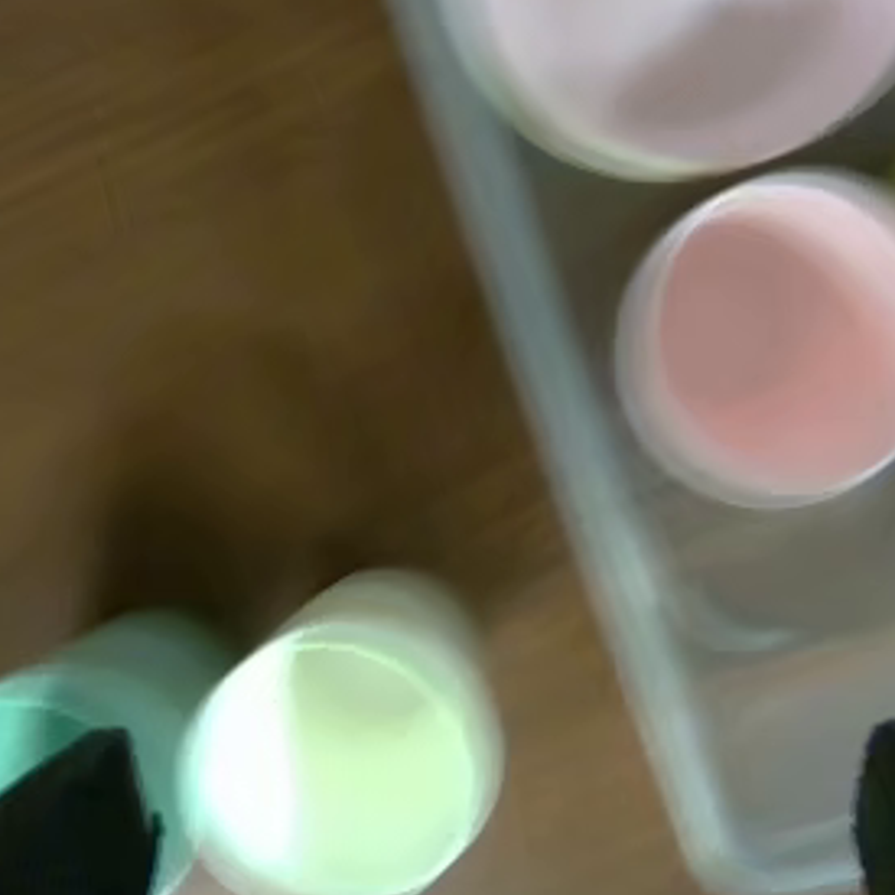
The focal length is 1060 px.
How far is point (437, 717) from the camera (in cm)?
27.9
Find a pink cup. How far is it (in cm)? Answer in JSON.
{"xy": [789, 353], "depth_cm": 25.8}
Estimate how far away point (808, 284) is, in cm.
25.5
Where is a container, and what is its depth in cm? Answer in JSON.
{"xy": [349, 740], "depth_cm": 28.6}
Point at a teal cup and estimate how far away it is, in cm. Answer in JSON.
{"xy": [131, 678], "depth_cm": 29.3}
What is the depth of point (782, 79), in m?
0.274
